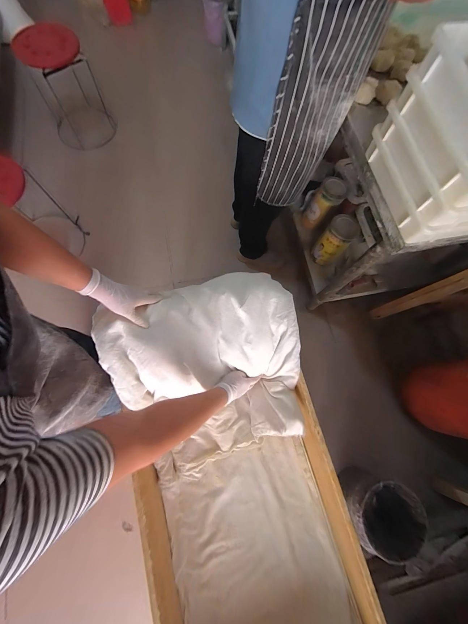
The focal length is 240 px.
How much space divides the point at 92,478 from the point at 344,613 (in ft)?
2.625

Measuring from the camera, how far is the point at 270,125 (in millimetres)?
663

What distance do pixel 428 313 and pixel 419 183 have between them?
102.3cm

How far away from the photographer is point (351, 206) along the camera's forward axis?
1.207 meters

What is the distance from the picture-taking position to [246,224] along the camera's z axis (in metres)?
1.136

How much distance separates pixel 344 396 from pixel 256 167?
1235mm

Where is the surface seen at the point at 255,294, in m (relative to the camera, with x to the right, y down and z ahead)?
(0.051, -0.043, 0.577)

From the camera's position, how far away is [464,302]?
3.812 feet

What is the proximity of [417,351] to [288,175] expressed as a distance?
3.645 feet

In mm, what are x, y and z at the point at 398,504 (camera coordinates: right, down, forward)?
(687, 804, 1009)

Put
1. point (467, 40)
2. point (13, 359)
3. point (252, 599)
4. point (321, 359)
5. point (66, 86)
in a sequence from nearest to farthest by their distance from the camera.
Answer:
point (13, 359) → point (467, 40) → point (252, 599) → point (321, 359) → point (66, 86)

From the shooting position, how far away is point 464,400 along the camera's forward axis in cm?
102.4

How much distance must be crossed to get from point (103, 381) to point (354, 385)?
1.260m

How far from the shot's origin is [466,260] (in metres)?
1.139

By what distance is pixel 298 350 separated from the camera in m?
0.555

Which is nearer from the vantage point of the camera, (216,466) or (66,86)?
(216,466)

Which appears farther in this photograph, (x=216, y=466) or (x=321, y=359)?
(x=321, y=359)

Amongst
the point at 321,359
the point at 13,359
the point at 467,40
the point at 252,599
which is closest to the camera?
the point at 13,359

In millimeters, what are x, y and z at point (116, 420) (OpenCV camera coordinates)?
(-168, 155, 345)

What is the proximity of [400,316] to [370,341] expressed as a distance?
20.3 centimetres

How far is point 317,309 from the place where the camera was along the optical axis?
4.954 ft

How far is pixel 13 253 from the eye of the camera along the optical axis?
374mm

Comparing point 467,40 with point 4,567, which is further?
point 467,40
